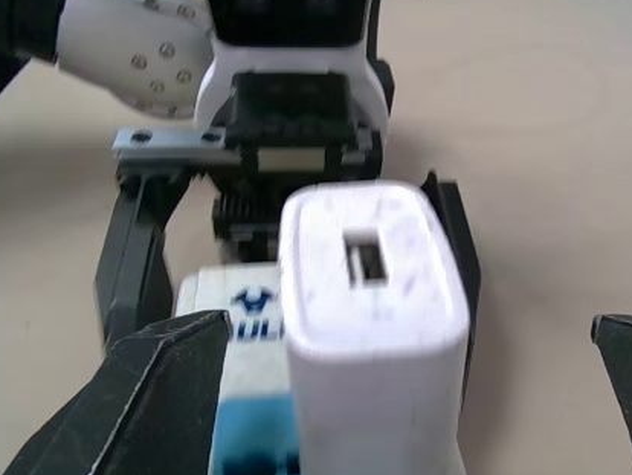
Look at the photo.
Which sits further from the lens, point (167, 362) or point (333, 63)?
point (333, 63)
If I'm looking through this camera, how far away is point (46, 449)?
approx. 61 mm
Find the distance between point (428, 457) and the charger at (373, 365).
approx. 21 mm
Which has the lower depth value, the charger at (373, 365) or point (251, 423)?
the charger at (373, 365)
